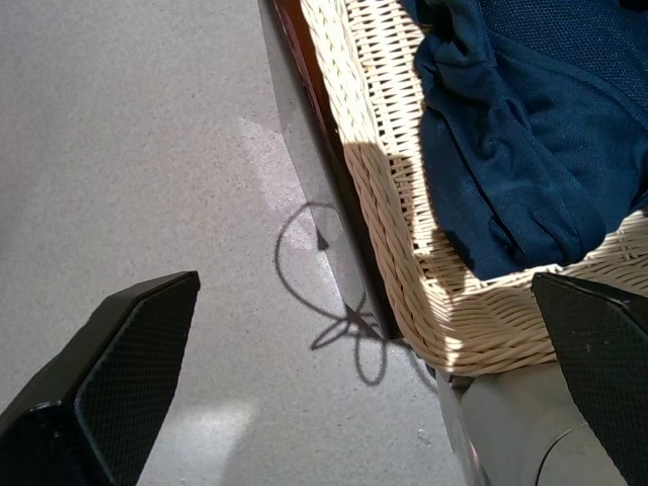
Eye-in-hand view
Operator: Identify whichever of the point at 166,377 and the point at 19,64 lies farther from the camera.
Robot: point at 19,64
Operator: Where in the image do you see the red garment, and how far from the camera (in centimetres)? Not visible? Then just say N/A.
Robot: N/A
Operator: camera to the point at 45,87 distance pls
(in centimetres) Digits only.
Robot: 64.3
